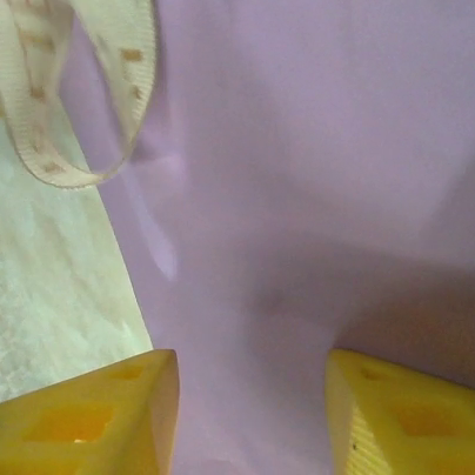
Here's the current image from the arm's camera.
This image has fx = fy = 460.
**Say the move that gets the fingers lined up with the lilac paper at (367, 122). Round it.**
right: 2 centimetres and up: 5 centimetres

**For this image, determine the depth of the lilac paper at (367, 122). Round it.**
~8 centimetres

